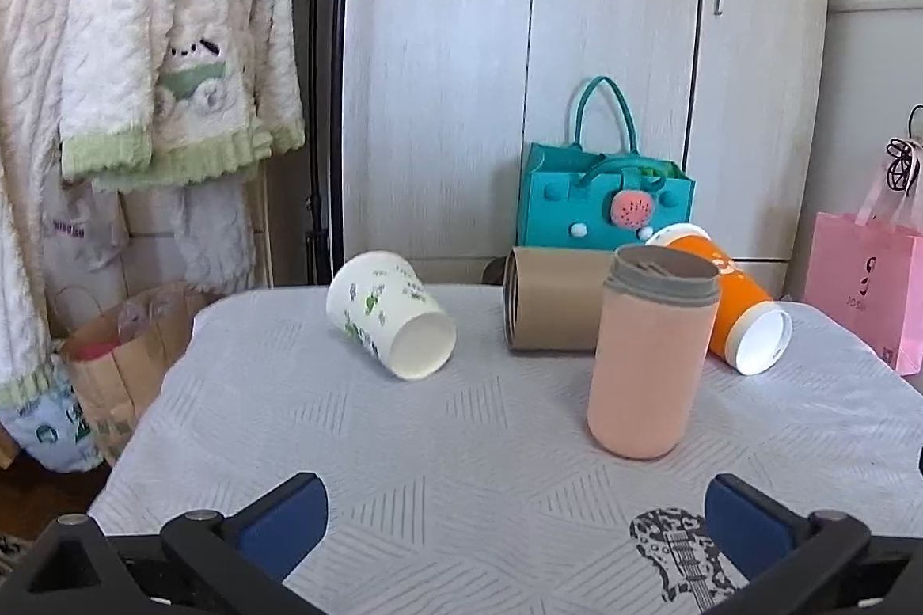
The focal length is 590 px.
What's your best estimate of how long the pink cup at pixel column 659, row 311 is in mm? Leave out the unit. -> 120
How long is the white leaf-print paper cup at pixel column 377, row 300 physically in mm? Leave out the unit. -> 99
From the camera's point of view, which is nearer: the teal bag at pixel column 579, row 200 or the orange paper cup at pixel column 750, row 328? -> orange paper cup
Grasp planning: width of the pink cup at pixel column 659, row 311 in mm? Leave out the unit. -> 59
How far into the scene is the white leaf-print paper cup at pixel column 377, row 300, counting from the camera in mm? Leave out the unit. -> 386
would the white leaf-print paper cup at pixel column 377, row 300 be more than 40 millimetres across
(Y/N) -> Y
